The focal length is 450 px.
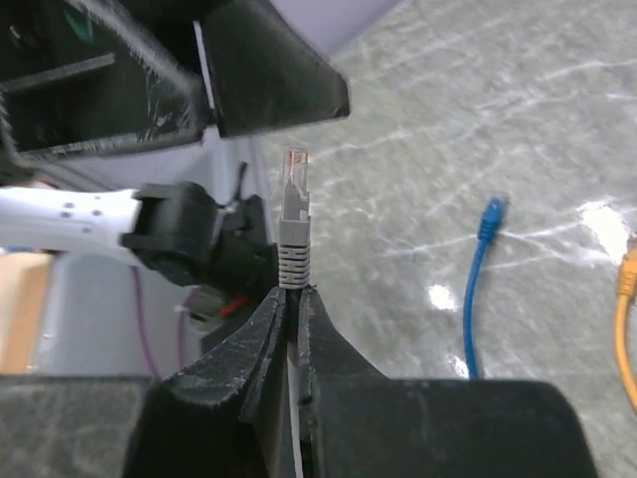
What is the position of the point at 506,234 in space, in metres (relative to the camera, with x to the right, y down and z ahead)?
(0.148, -0.003, 0.355)

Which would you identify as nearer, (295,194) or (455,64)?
(295,194)

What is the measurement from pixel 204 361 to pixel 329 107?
3.61 inches

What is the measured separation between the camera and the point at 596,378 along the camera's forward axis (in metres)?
0.28

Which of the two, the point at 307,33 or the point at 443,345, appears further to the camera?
the point at 307,33

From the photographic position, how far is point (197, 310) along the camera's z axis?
0.53 metres

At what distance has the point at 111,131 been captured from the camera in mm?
128

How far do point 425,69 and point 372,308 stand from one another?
264mm

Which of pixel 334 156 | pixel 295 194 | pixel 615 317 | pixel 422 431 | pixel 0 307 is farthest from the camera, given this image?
pixel 0 307

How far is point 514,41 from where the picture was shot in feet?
1.39

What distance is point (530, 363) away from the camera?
1.010 feet

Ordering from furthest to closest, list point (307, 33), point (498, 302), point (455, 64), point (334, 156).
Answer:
1. point (307, 33)
2. point (334, 156)
3. point (455, 64)
4. point (498, 302)

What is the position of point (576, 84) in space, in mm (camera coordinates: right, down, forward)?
(211, -126, 369)

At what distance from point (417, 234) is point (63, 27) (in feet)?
1.07

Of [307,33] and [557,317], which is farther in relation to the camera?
[307,33]

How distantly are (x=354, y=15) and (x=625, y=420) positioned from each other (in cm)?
54.2

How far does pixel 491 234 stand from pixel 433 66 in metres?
0.21

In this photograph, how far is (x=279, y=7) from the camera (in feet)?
1.89

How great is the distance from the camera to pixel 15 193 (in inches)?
16.35

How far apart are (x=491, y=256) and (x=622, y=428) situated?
14.0cm

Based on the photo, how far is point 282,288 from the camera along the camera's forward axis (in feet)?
0.46

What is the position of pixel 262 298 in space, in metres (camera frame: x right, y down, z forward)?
(-0.061, 0.065, 0.492)

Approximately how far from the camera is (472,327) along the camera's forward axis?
1.118 feet
